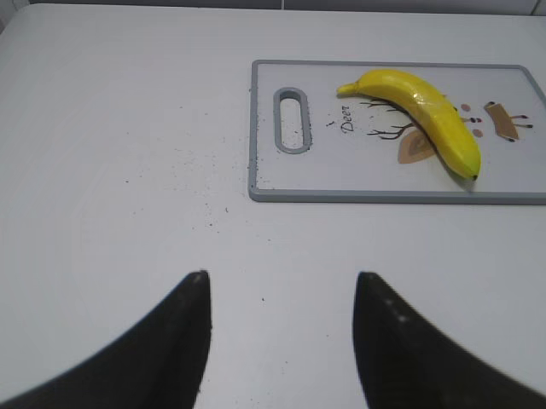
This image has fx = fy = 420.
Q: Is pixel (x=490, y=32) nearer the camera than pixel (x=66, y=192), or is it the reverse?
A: pixel (x=66, y=192)
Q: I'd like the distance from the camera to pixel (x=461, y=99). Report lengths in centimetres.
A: approximately 50.8 cm
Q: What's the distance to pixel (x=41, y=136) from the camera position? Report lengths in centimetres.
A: approximately 46.1 cm
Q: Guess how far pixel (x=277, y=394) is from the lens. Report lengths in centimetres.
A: approximately 30.0 cm
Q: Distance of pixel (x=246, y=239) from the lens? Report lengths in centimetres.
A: approximately 38.2 cm
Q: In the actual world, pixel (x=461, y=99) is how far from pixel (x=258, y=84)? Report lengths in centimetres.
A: approximately 24.7 cm
